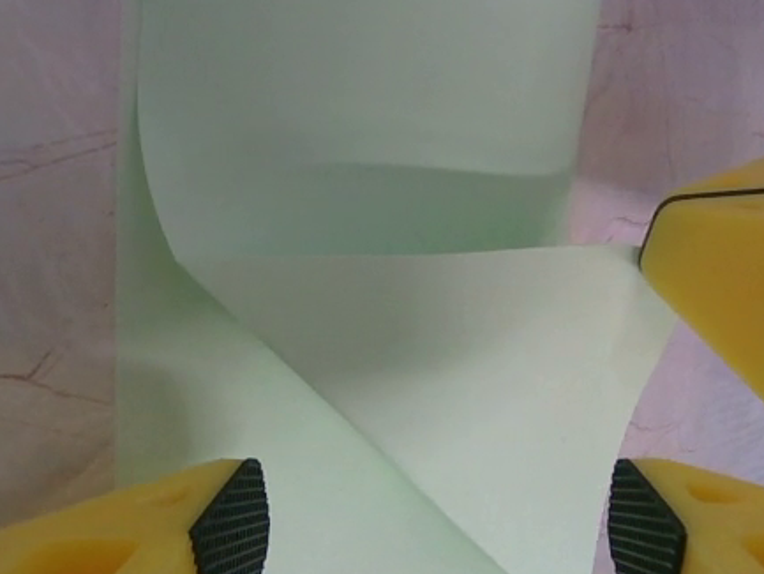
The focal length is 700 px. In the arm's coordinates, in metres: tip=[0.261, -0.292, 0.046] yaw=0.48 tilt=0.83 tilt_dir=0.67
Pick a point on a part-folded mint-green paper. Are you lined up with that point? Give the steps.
Part-folded mint-green paper: at (357, 308)
Going straight down, the gripper lands at: (304, 414)
Offset right in the picture ≈ 0.007 m
Offset up in the picture ≈ 0.018 m
Picture right, in the arm's axes = (cos(yaw), sin(yaw)) = (cos(0.48), sin(0.48)) = (0.887, 0.462)
Picture up, in the arm's axes = (-sin(yaw), cos(yaw)) = (-0.462, 0.887)
Move = offset right × picture right + offset up × picture up = 0.007 × (0.887, 0.462) + 0.018 × (-0.462, 0.887) = (-0.002, 0.019) m
Target = tip + move = (0.261, -0.292) + (-0.002, 0.019) = (0.259, -0.273) m
Distance to move = √((-0.002)² + 0.019²) = 0.019 m
Lined up (within 0.02 m)? 0.019 < 0.02, so yes
